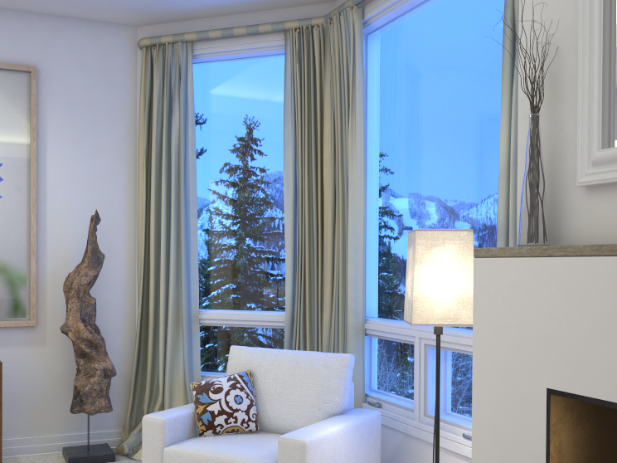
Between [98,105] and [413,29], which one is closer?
[413,29]

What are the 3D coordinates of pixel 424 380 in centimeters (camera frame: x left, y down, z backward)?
(-50, 65, -318)

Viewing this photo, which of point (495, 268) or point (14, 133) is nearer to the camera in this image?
point (495, 268)

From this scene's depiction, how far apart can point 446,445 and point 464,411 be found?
0.56ft

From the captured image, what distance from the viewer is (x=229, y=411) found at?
309 centimetres

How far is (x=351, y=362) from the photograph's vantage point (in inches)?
123

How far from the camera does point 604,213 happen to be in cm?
182

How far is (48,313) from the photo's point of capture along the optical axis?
411cm

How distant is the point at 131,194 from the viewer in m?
4.35

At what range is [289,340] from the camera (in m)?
3.97

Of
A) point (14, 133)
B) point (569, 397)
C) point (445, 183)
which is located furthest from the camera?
point (14, 133)

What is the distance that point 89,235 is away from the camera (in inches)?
159

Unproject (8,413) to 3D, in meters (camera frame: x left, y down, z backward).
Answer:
(1.68, 1.02, -4.00)

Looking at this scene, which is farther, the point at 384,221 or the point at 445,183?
the point at 384,221

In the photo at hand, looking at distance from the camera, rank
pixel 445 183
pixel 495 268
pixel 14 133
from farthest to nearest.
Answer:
pixel 14 133
pixel 445 183
pixel 495 268

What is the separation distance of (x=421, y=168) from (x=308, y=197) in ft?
2.65

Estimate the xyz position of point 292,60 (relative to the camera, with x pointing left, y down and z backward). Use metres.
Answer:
(0.09, -0.92, -4.04)

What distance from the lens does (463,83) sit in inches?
122

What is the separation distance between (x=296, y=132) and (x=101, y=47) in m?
1.30

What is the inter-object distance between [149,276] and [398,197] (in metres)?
1.57

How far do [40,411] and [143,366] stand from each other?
0.63 metres

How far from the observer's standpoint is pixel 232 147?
14.0ft

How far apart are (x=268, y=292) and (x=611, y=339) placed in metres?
2.65
